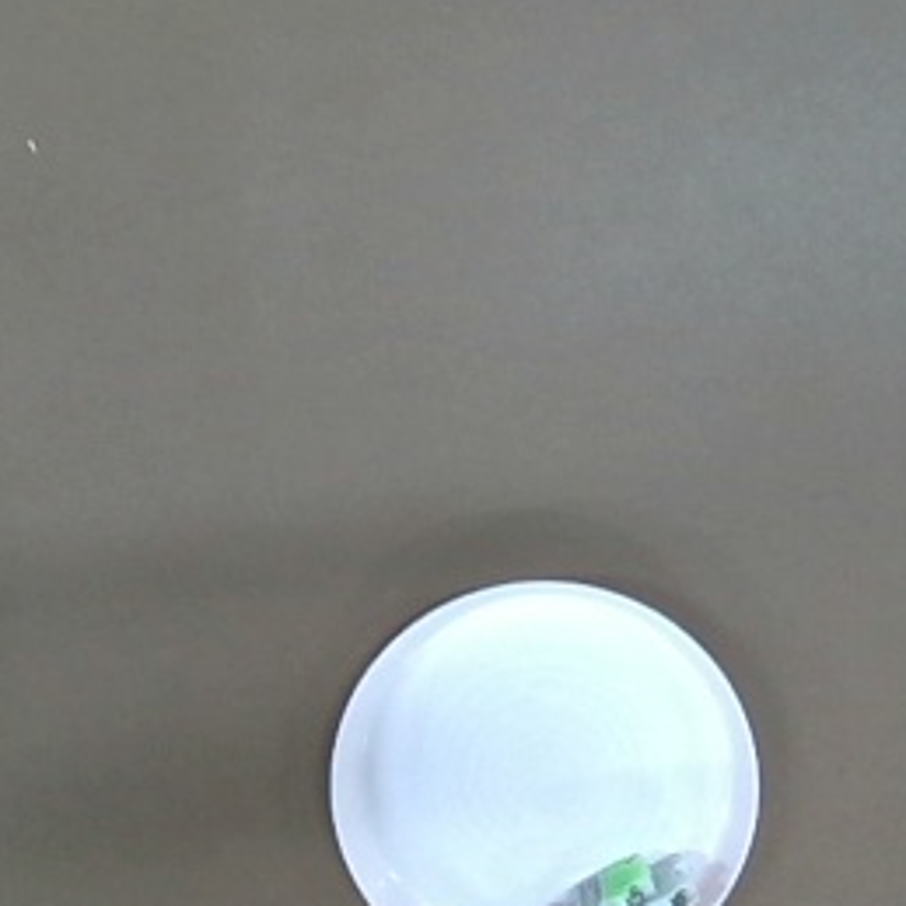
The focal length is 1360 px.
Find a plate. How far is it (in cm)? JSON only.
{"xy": [540, 732], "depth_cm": 59.5}
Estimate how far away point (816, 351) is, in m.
0.571
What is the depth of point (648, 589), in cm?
58.8
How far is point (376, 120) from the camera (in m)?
0.560
